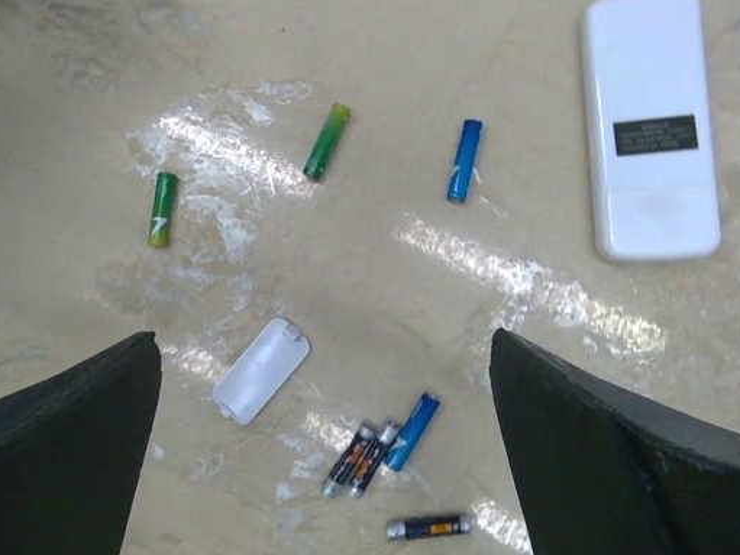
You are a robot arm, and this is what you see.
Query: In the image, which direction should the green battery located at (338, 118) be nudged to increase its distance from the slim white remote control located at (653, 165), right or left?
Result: left
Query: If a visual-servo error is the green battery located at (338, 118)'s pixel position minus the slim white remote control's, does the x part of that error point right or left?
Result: left
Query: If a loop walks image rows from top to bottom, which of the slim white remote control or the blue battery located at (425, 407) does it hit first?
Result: the slim white remote control
